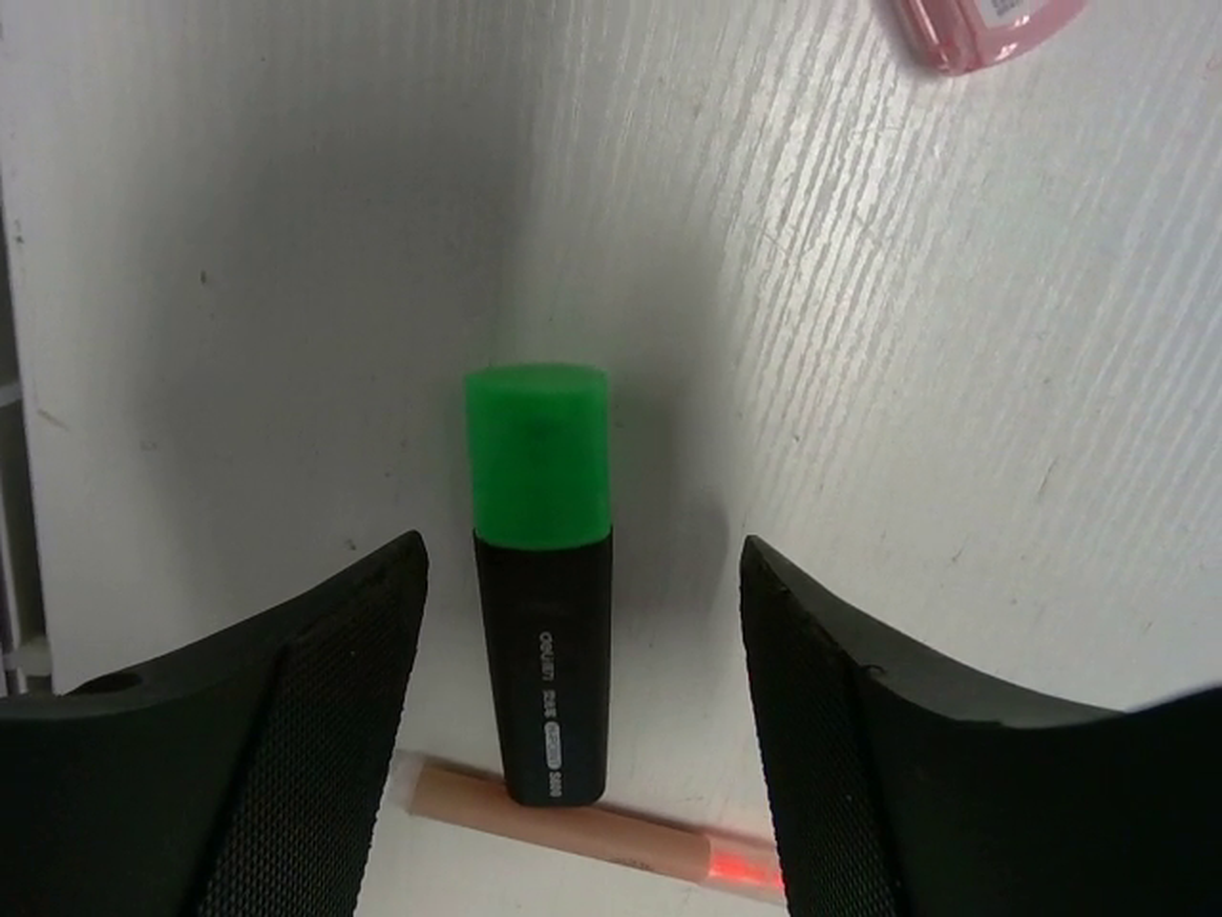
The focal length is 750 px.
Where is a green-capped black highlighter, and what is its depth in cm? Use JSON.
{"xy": [537, 415], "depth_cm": 13.3}
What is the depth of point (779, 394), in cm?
14.7
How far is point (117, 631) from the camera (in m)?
0.170
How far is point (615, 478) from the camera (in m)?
0.154
